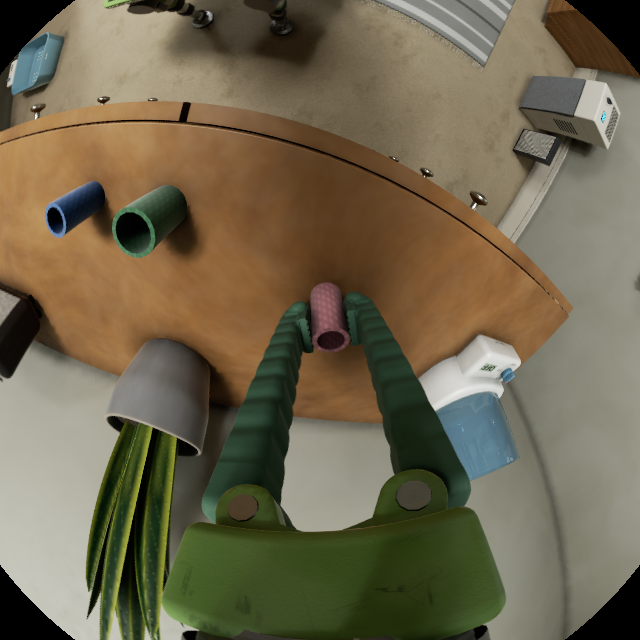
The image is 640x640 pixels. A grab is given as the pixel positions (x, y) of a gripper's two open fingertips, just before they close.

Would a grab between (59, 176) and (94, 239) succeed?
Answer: Yes

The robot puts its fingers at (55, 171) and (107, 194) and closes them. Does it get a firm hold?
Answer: No

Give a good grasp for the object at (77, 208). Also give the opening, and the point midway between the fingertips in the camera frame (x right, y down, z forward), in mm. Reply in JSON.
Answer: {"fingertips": [[67, 182], [85, 231]], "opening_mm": 58, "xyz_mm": [-236, -109, 130]}

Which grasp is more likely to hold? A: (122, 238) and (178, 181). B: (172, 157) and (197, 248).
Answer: A

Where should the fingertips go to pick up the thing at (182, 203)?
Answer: [[133, 188], [171, 247]]

